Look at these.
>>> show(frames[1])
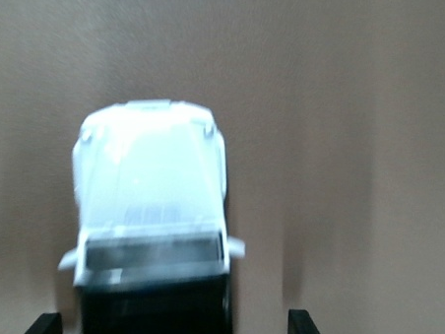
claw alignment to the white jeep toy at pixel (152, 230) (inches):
left 0.2, up 1.9
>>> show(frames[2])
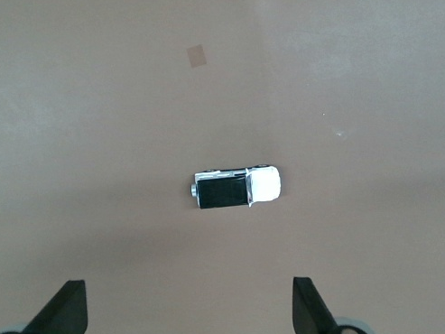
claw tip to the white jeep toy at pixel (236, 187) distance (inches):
13.5
